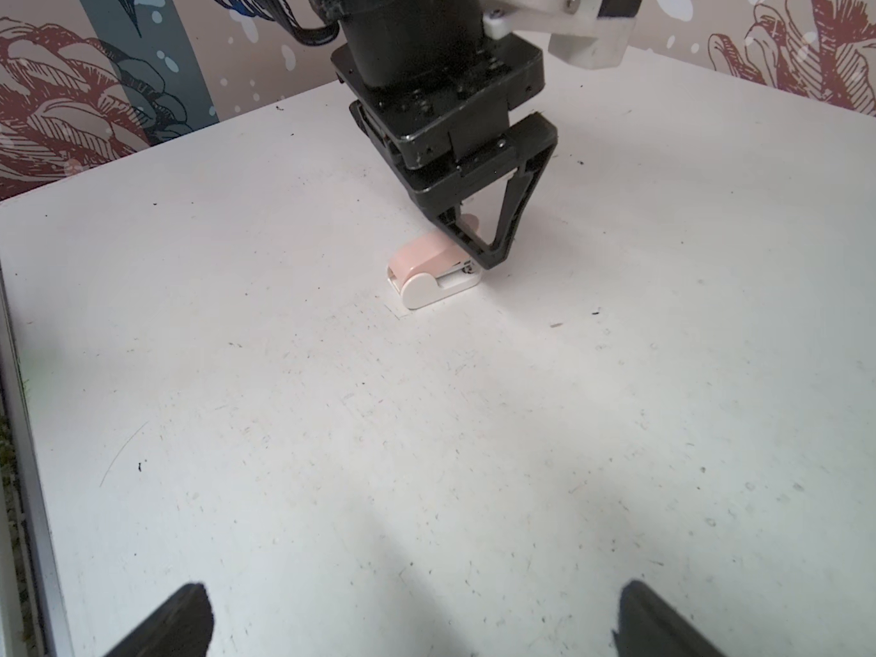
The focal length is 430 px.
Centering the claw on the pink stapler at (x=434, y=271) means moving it 1.7 cm right and 0.8 cm up.
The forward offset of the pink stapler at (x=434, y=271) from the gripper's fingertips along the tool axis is 20.8 cm.
